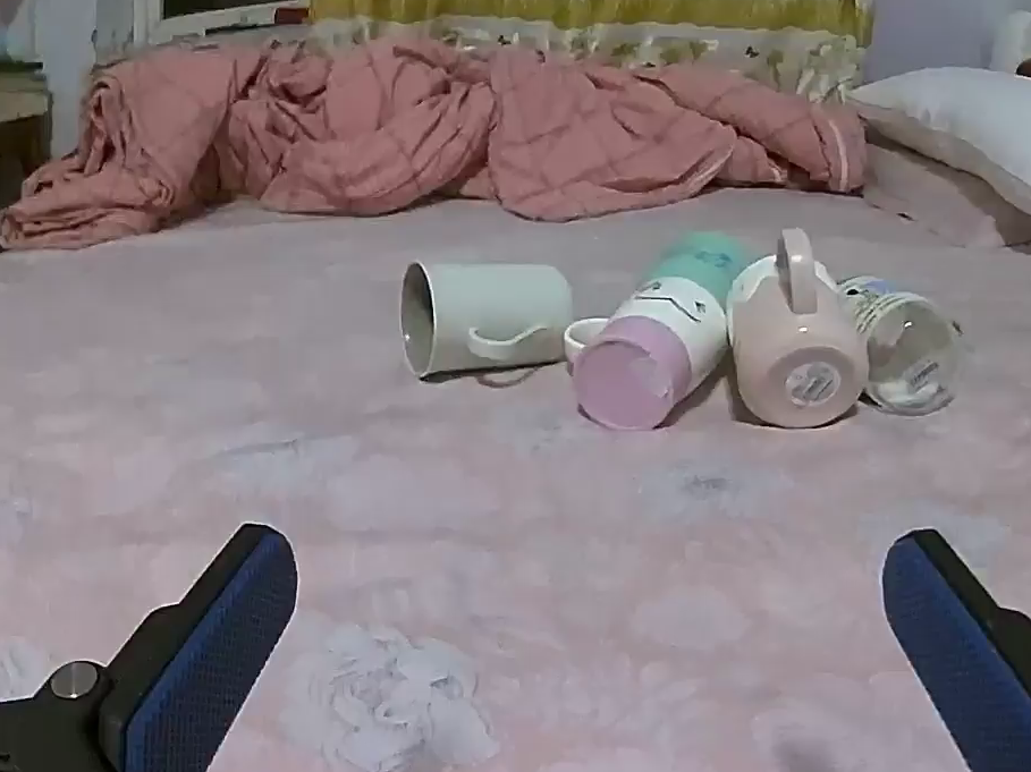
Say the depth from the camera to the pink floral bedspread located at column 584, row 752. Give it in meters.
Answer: 0.189 m.
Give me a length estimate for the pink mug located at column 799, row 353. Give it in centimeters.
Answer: 11.6 cm.
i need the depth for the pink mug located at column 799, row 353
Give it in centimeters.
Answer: 40.3 cm.
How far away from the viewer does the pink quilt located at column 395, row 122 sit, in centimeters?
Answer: 108.0 cm.
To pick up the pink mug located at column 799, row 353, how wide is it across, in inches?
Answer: 3.1 in.
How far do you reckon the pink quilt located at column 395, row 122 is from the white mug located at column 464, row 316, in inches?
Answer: 28.8 in.
